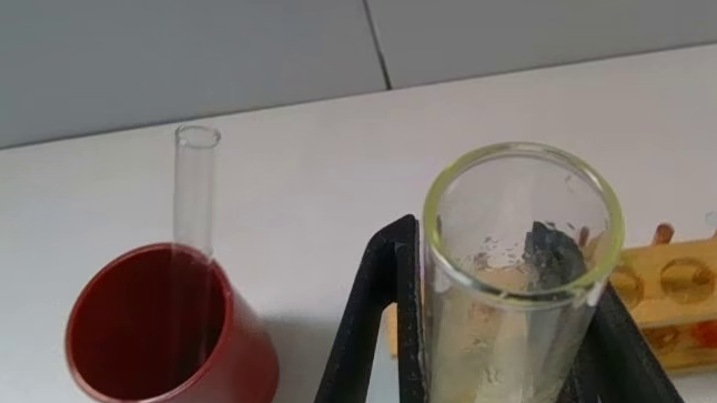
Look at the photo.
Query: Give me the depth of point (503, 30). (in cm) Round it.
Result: about 45 centimetres
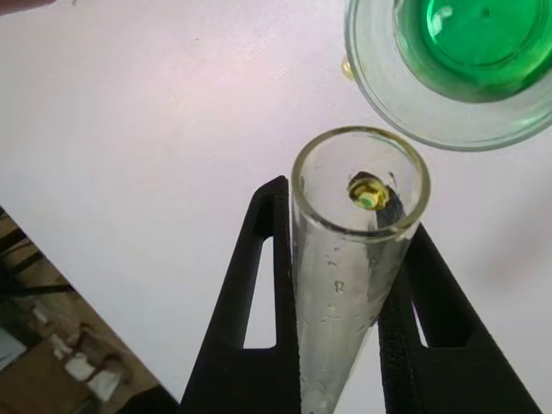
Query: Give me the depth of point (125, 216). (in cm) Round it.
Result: about 39 centimetres
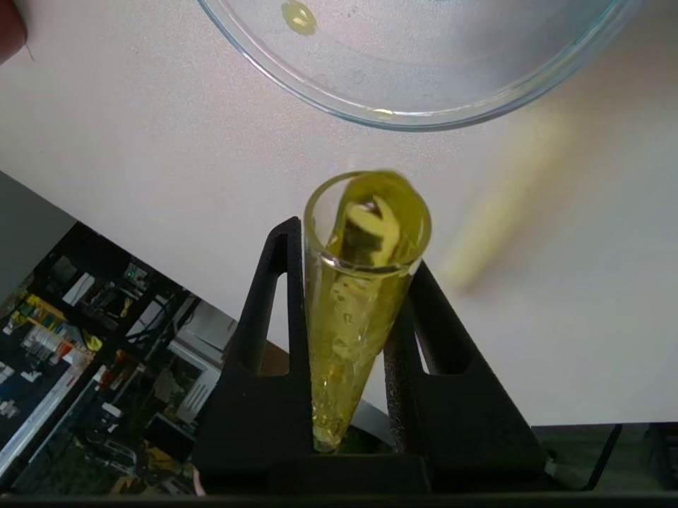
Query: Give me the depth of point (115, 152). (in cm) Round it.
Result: about 29 centimetres
